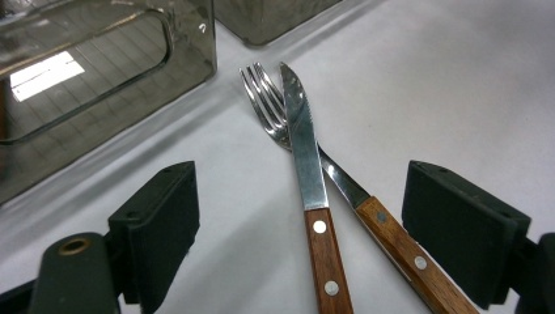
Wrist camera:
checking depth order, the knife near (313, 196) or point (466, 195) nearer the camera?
Point (466, 195) is closer to the camera.
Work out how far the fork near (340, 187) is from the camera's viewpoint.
That's 6.0 inches.
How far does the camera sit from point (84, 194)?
Maybe 5.5 inches.
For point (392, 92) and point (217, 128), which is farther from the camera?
It would be point (392, 92).
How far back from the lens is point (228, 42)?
8.1 inches or so.
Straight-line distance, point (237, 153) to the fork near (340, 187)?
~2.4 inches
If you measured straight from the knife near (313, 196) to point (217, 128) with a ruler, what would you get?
approx 2.7 inches
